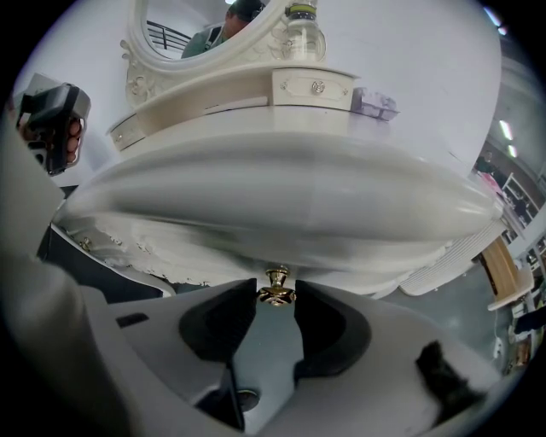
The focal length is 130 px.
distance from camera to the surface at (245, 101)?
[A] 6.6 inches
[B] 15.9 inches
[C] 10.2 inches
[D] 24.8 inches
[C]
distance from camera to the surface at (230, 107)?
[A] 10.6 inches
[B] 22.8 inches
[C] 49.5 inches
[A]
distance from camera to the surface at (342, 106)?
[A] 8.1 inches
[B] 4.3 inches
[A]
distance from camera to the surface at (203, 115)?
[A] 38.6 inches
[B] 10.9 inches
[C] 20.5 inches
[B]
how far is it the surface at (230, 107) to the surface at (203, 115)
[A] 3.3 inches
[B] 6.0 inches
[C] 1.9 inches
[A]
